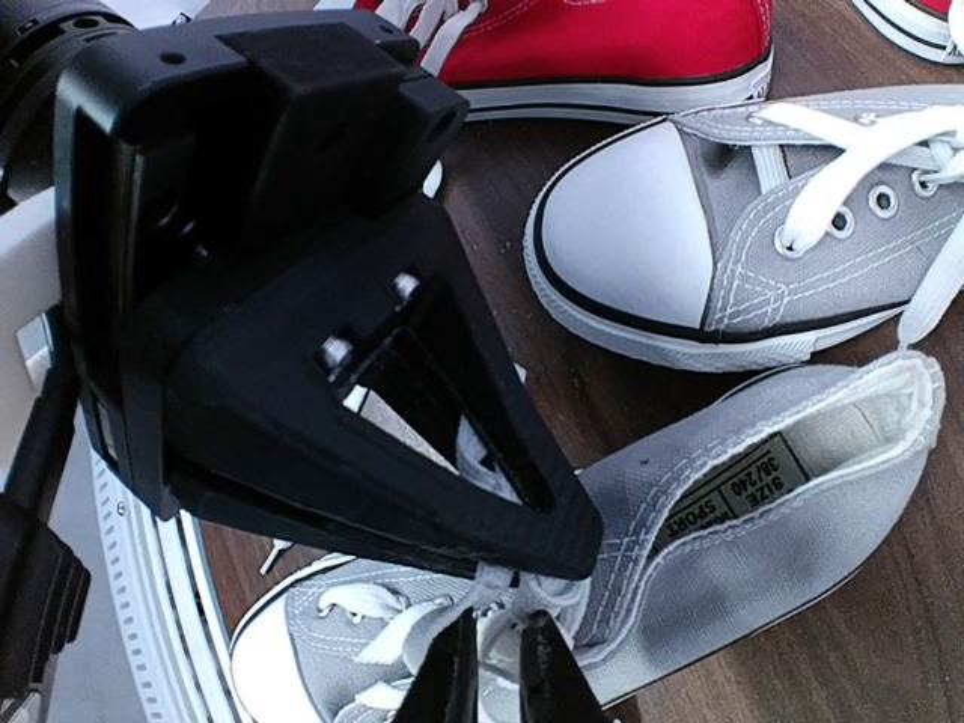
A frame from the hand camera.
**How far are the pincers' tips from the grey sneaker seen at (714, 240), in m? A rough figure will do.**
approximately 0.11m

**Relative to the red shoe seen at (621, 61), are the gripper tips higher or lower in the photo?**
lower

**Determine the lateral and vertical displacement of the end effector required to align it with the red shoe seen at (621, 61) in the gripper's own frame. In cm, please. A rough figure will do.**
4cm to the right, 12cm up

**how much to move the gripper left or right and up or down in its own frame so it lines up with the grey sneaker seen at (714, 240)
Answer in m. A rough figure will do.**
0.06m to the right, 0.07m up

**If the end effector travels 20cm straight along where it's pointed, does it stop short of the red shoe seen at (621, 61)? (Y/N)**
N

